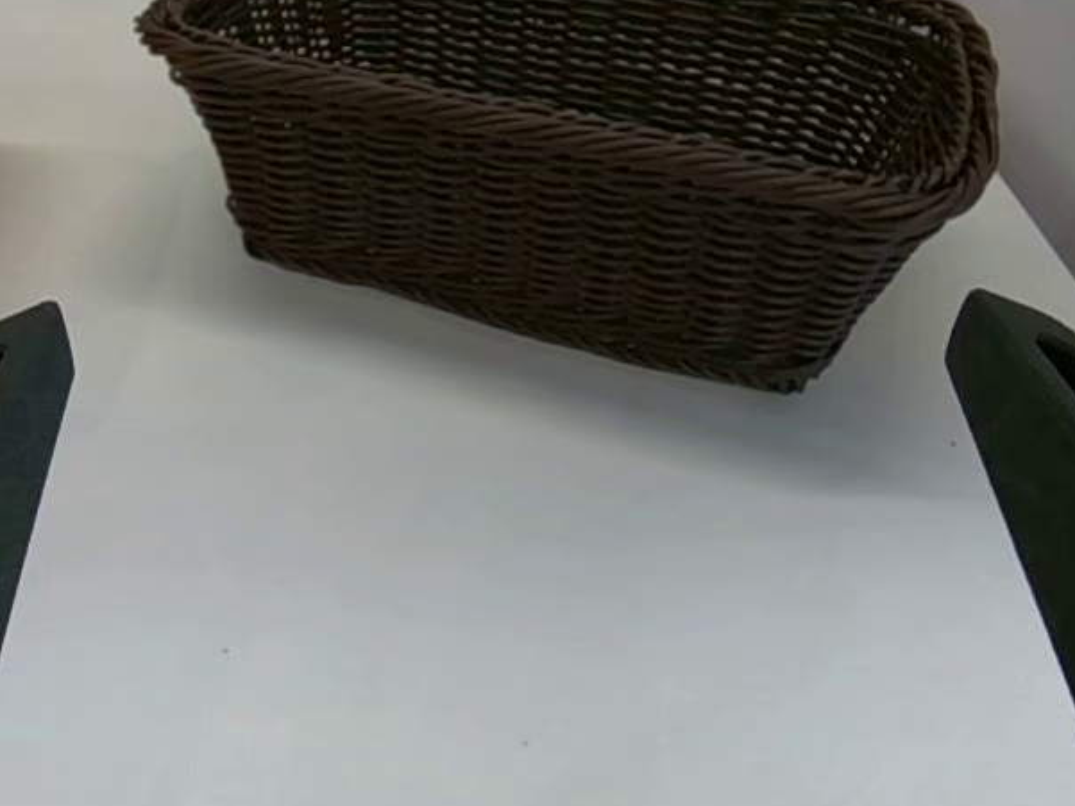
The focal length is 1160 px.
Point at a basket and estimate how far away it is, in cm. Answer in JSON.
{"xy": [617, 140], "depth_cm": 34.4}
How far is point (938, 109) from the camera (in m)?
0.409
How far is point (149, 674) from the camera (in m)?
0.310
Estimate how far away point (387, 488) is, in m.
0.367
